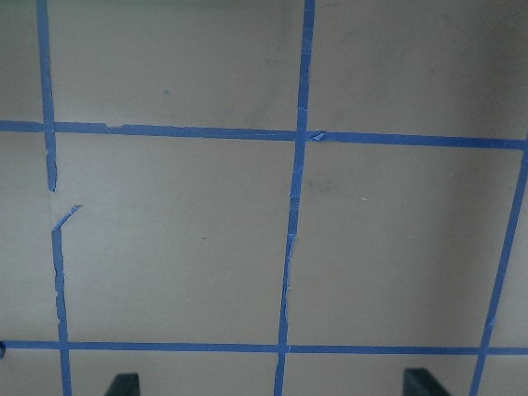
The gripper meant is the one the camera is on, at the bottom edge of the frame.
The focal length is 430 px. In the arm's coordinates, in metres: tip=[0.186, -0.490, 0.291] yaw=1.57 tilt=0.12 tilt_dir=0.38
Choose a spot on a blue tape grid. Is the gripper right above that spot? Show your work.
Blue tape grid: at (49, 128)
Spot straight below the gripper: (237, 221)
Offset right in the picture ≈ -0.178 m
Offset up in the picture ≈ 0.099 m
Picture right, in the arm's axes = (cos(yaw), sin(yaw)) = (cos(1.57), sin(1.57)) = (0.001, 1.000)
Picture up, in the arm's axes = (-sin(yaw), cos(yaw)) = (-1.000, 0.001)
Move = offset right * picture right + offset up * picture up = -0.178 * (0.001, 1.000) + 0.099 * (-1.000, 0.001) = (-0.099, -0.178) m
Target = tip + move = (0.186, -0.490) + (-0.099, -0.178) = (0.087, -0.668) m
Distance to move = sqrt((-0.099)^2 + (-0.178)^2) = 0.204 m
Lined up (within 0.02 m)? 0.204 >= 0.02, so no
